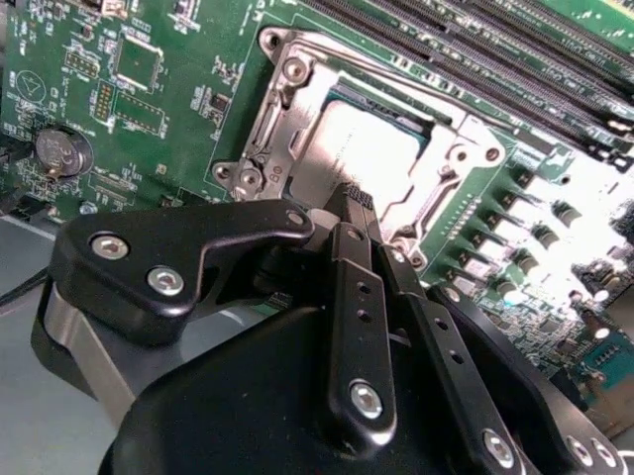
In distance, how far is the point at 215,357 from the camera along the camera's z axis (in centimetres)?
6.8

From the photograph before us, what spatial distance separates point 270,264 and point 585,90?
12.7 centimetres

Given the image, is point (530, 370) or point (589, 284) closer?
point (530, 370)

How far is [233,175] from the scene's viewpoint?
0.167 m

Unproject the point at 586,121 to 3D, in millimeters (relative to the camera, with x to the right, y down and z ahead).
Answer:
(99, -42, 142)

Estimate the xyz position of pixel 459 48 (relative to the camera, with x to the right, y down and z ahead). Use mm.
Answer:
(50, -65, 136)

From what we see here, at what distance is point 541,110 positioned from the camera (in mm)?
142

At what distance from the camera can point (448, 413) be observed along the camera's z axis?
71mm

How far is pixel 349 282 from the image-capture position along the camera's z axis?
0.093 metres

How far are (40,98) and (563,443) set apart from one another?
210 mm

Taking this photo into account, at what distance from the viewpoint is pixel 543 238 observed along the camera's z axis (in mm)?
166

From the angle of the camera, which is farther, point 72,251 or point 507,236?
point 507,236

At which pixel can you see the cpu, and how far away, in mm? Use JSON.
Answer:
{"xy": [371, 159], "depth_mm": 151}

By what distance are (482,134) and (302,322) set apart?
0.357 feet

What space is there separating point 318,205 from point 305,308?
0.077 m

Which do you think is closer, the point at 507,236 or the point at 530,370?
the point at 530,370

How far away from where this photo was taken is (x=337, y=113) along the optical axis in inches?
5.70

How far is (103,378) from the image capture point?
68 millimetres
